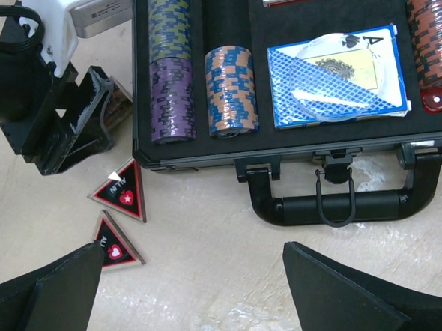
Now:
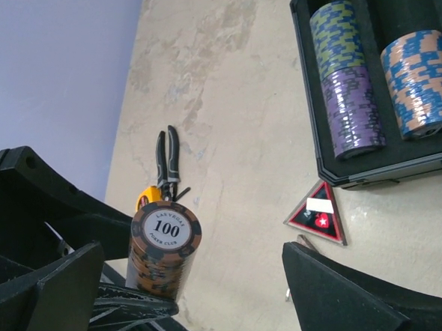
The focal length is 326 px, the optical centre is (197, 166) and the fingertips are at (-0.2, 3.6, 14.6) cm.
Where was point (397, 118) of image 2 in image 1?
[209, 117]
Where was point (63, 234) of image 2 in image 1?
out of view
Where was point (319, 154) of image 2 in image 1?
[136, 135]
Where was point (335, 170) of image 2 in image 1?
[148, 153]
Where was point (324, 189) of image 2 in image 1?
[132, 168]
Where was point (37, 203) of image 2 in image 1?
out of view
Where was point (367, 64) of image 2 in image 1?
[192, 60]
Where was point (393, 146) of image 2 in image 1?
[201, 140]
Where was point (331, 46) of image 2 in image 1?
[165, 31]
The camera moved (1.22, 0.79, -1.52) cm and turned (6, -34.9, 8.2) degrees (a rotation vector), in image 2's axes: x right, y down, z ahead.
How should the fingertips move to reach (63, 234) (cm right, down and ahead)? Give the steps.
Match in image 1: out of view, so can't triangulate
Estimated depth ~ 21.8 cm
Right of the camera = (x - centre x) * depth / focal length = (63 - 197) * 21.8 / 326 = -9.0 cm
Down from the camera = (y - centre y) * depth / focal length = (234 - 166) * 21.8 / 326 = 4.5 cm
Offset = (right, down, depth) - fingertips = (-9.0, 4.5, 21.8) - (-0.2, 3.6, 14.6) = (-8.8, 0.9, 7.2) cm
Is that point where the fingertips would close? no
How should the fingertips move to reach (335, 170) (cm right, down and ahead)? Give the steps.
Match in image 1: (148, 153)
Lens distortion: small
Corrected for the turn = (148, 153) rotated by (-6, 34.9, -8.2) degrees = (359, 181)
Shift in x = 359 - 335 = 24 px
Pixels from centre = 359 - 197 = 162 px
Depth = (focal length * move right - pixels from centre * move ahead) / shift = (326 * 1.22 - 162 * (-1.52)) / 24 = (397.72 - (-246.24)) / 24 = 643.96 / 24 = 26.8 cm
Right of the camera = (x - centre x) * depth / focal length = (335 - 197) * 26.8 / 326 = 11.3 cm
Down from the camera = (y - centre y) * depth / focal length = (170 - 166) * 26.8 / 326 = 0.3 cm
Offset = (right, down, depth) - fingertips = (11.3, 0.3, 26.8) - (-0.2, 3.6, 14.6) = (11.5, -3.3, 12.2) cm
Is that point where the fingertips would close? no
